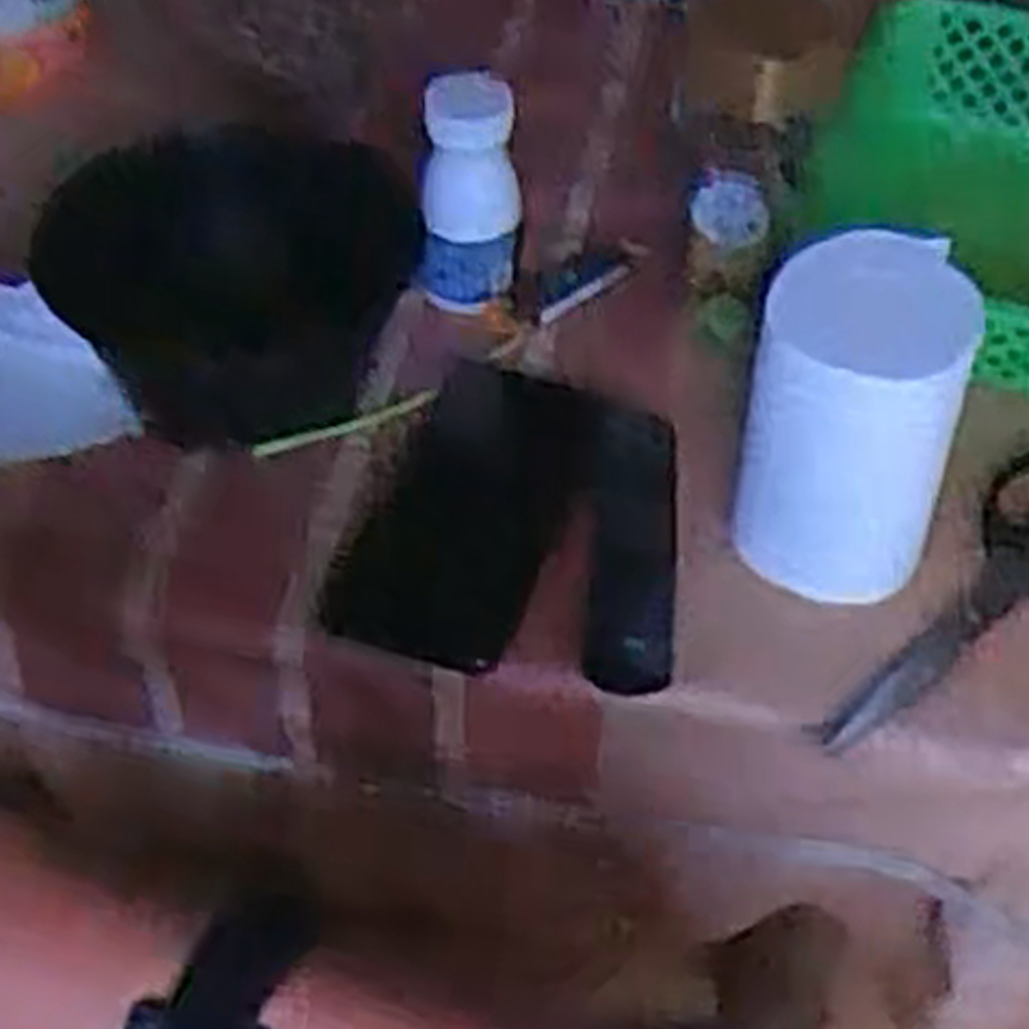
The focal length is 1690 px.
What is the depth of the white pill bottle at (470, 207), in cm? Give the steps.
Opposite edges: (473, 70), (470, 314)
Actual span ≈ 11.3 cm
Span in pixels = sqrt((473 - 470)^2 + (314 - 70)^2) = 244 px
Distance = focal length * actual span / span in pixels = 1690 * 11.3 / 244 = 78.3 cm
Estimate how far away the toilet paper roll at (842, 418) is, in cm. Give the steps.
Opposite edges: (896, 231), (804, 600)
Actual span ≈ 15.3 cm
Span in pixels = sqrt((896 - 804)^2 + (600 - 231)^2) = 380 px
Distance = focal length * actual span / span in pixels = 1690 * 15.3 / 380 = 68.0 cm
